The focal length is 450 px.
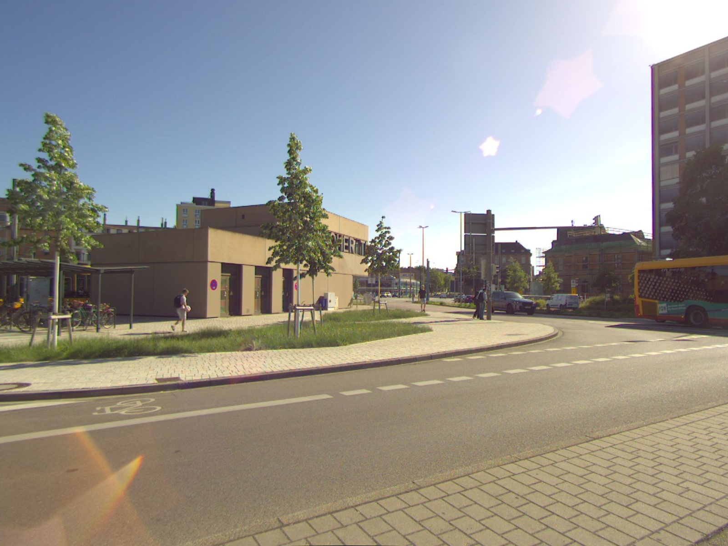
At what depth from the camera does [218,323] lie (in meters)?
18.1

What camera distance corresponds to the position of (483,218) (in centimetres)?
2661

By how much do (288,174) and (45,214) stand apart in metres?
6.52

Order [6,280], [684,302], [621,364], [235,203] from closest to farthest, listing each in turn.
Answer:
[621,364]
[684,302]
[6,280]
[235,203]

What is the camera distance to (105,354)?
10235 millimetres

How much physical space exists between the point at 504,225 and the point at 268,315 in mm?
14700

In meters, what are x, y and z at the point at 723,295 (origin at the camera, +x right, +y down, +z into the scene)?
(15.51, 0.94, 19.91)

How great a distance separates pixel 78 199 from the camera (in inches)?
438

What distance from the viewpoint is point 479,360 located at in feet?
30.7

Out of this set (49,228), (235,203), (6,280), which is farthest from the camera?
(235,203)

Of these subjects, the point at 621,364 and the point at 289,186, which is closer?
the point at 621,364

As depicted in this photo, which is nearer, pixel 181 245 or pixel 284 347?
pixel 284 347

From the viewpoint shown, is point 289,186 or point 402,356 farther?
point 289,186

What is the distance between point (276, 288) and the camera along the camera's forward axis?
28979mm

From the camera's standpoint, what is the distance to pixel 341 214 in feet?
125

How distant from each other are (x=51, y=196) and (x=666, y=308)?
83.5 ft

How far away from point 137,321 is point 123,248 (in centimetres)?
757

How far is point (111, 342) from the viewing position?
11.0 meters

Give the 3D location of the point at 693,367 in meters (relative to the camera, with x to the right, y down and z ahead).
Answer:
(6.02, 1.67, 8.39)

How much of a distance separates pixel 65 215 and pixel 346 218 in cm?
2875

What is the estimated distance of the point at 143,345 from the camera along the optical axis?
35.9 feet

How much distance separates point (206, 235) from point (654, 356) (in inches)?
781

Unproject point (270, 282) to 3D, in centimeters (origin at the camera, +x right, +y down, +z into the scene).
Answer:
(-595, 60, 2837)
